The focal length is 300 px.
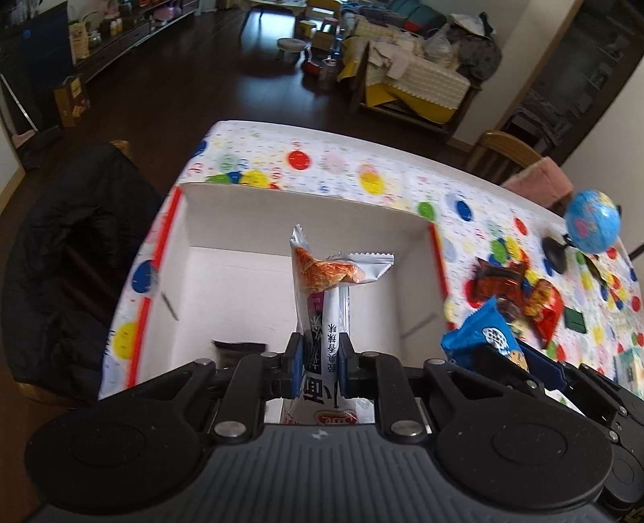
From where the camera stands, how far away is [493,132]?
2.442 feet

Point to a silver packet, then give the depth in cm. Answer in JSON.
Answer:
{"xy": [326, 306], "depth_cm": 13.2}

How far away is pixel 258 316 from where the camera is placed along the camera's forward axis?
0.327 meters

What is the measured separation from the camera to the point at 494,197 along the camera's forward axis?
1.866 ft

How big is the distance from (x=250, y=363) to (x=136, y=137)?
1822 mm

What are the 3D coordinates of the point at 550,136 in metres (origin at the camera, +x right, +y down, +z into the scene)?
(2.405, -1.364, 2.210)

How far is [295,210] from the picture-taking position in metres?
0.305

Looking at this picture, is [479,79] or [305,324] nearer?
[305,324]

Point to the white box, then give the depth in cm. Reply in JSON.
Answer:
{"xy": [242, 281], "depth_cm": 34.2}

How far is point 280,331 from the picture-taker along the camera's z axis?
1.065 ft

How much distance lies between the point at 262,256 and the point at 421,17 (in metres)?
3.115

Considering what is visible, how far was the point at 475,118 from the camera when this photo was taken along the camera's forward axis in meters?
1.817

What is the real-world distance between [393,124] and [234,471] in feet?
7.411

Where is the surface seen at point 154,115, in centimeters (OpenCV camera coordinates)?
(-102.5, -94.9, 149.9)

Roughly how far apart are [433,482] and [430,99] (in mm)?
2096

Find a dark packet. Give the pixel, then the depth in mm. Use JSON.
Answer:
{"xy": [238, 347], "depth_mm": 283}

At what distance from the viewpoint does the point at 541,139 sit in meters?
2.351

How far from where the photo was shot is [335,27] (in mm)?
2678

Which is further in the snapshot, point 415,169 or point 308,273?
point 415,169

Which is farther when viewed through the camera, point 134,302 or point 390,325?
point 390,325
